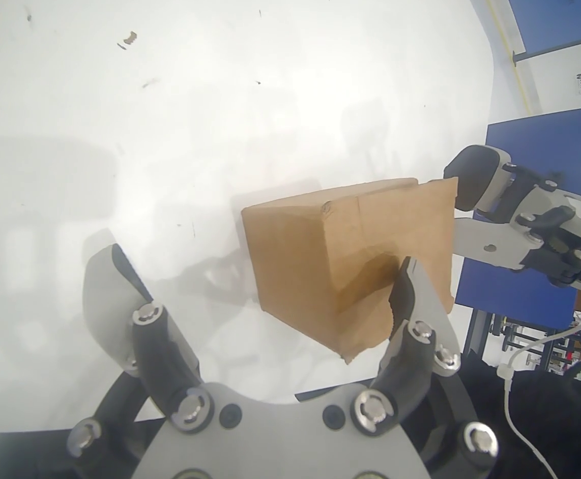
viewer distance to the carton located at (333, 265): 10.8 cm
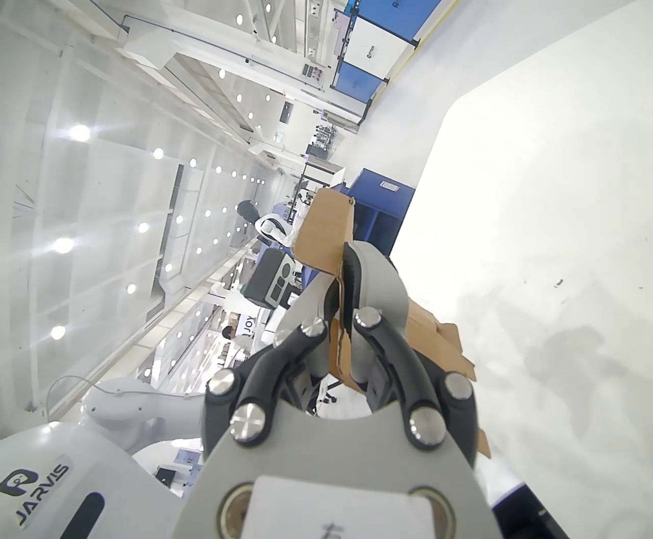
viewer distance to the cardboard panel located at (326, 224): 13.3 cm
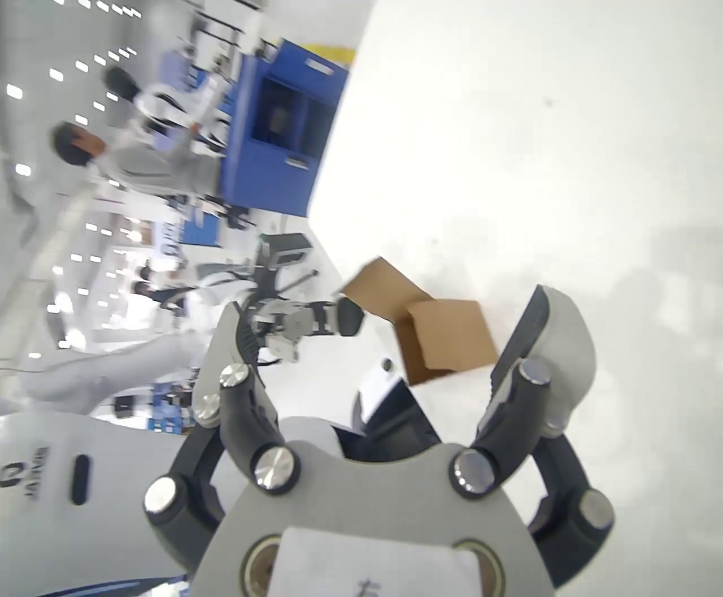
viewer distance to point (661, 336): 20.8 cm
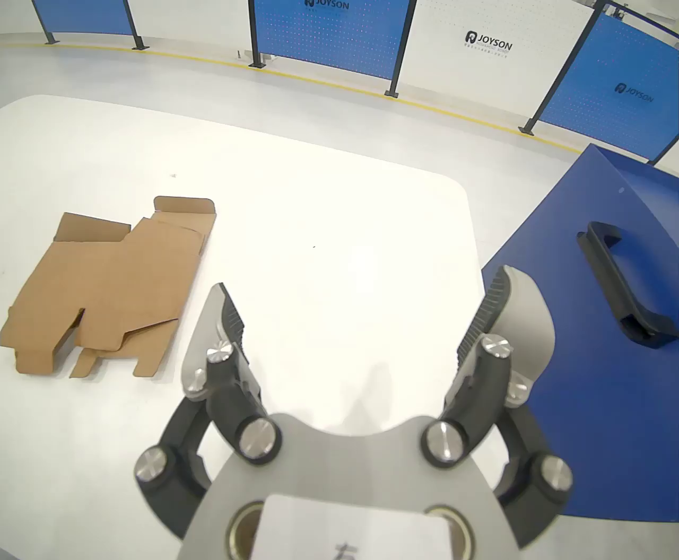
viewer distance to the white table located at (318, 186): 41.0 cm
